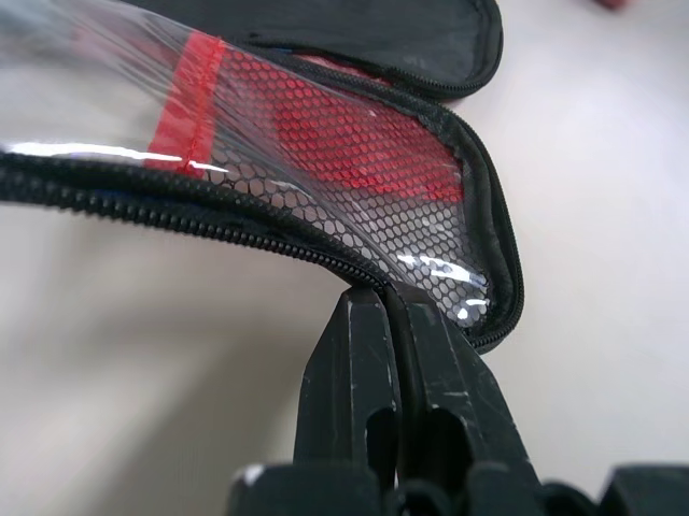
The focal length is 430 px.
Q: Tell me by how much the spot at pixel (306,120) is farther from the camera than the spot at pixel (406,353). Measure in cm.
A: 8.0cm.
Q: Can you tell how far the spot at pixel (436,194) is from the camera? Measure in cm.
A: 15.3cm.
Q: Measure the straight-line distance from the spot at pixel (306,120) to the spot at pixel (436,194). Measure in cm.
A: 5.3cm.
Q: Guess how far the spot at pixel (417,417) is from the lens. Measure in cm.
A: 6.1cm.
Q: Please verify whether the lens is less than 40cm from the spot at pixel (405,56).
A: Yes.
Q: closer one? the spot at pixel (206,218) / the spot at pixel (110,395)
A: The spot at pixel (206,218).
